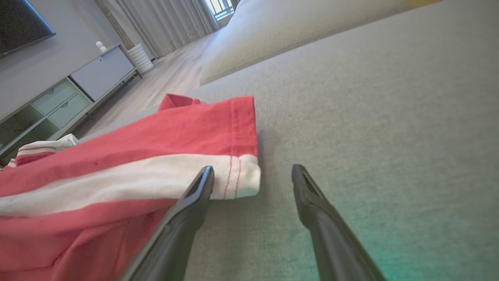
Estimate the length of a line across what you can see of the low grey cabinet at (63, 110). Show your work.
True span ~ 38.7 cm
Opposite edges: (49, 88), (74, 126)
Span in pixels = sqrt((74 - 49)**2 + (126 - 88)**2) = 45 px
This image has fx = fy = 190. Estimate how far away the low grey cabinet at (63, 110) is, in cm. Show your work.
Distance from the camera = focal length * true span / span in pixels = 190 * 38.7 / 45 = 163.4 cm
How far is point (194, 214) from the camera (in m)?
0.08
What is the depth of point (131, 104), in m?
2.02
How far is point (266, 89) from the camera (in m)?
0.22
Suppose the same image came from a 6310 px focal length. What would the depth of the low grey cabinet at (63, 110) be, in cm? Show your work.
Distance from the camera = focal length * true span / span in pixels = 6310 * 38.7 / 45 = 5426.6 cm
